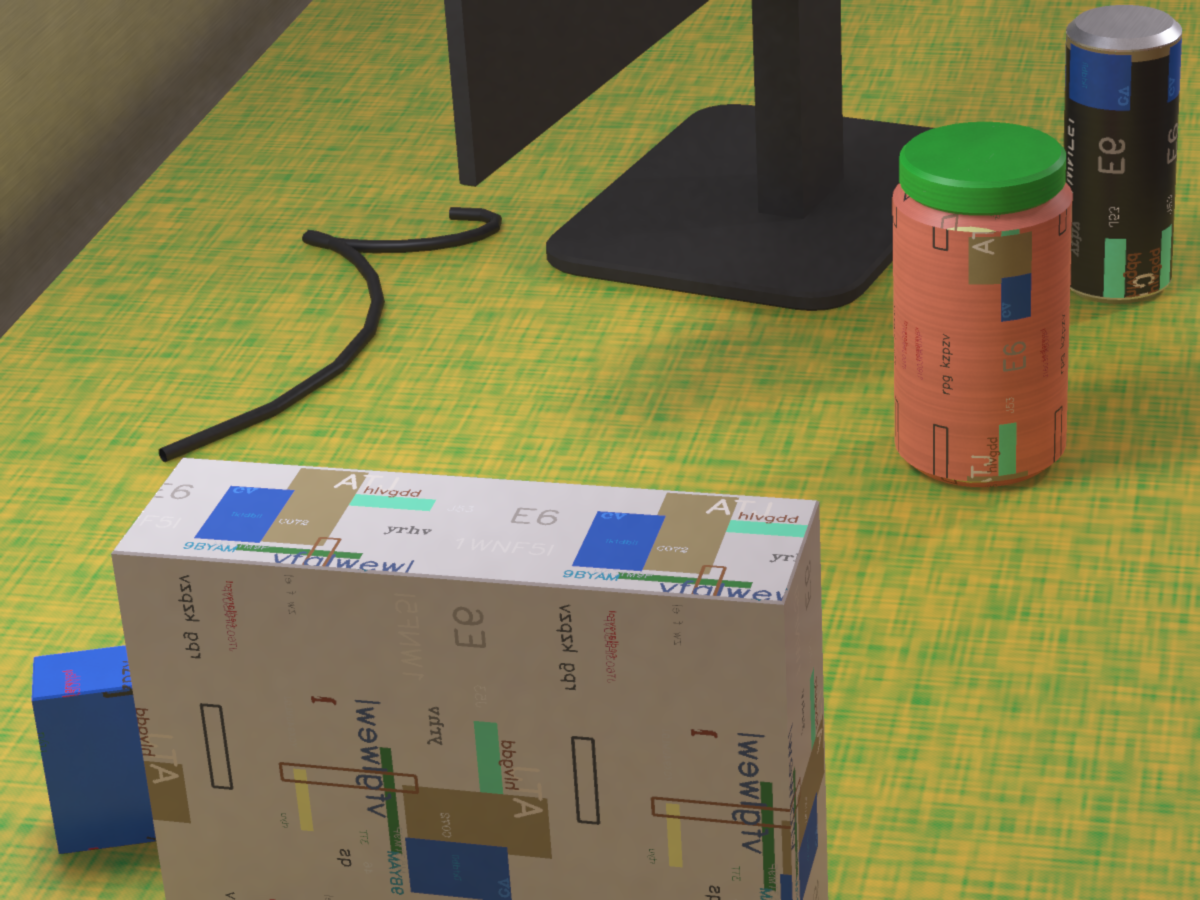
Query: distance from the can at <1122, 150> to the point at <299, 246>? No need to be exact.
Result: approximately 0.4m
Query: More than 2m between the camera and the can at <1122, 150>?
Result: nope
Query: Tell me how far it is between the monitor at <704, 168> and the jar at <981, 303>. No need to be exact.
Result: approximately 0.4m
Query: Say which is nearer to the lens: the jar at <981, 303> or the monitor at <704, 168>.
Result: the jar
Query: Determine whether the point at <813, 156> is positioned at a distance of less than 0.7m from the camera.
Result: nope
Query: So how far away from us is the point at <731, 251> in this picture? No need to be exact.
Result: approximately 1.4m
